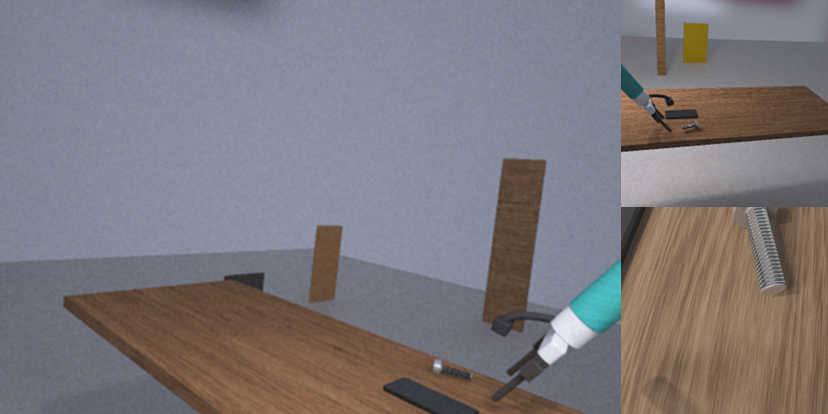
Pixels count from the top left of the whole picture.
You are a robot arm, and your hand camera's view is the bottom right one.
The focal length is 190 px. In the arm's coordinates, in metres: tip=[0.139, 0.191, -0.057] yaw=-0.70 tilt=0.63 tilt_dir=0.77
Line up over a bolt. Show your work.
Bolt: at (761, 239)
Where the gripper would land if lowered straight down: (727, 388)
Gap right in the picture ≈ 0.022 m
Gap up in the picture ≈ 0.089 m
Picture right, in the arm's axes = (cos(yaw), sin(yaw)) = (cos(-0.70), sin(-0.70)) = (0.765, -0.644)
Picture up, in the arm's axes = (-sin(yaw), cos(yaw)) = (0.644, 0.765)
Move = gap right × picture right + gap up × picture up = 0.022 × (0.765, -0.644) + 0.089 × (0.644, 0.765) = (0.074, 0.054) m
New position = tip + move = (0.139, 0.191) + (0.074, 0.054) = (0.213, 0.245) m
Distance to move = √(0.074² + 0.054²) = 0.092 m
Lined up to begin with (within 0.02 m)? 0.092 ≥ 0.02, so no
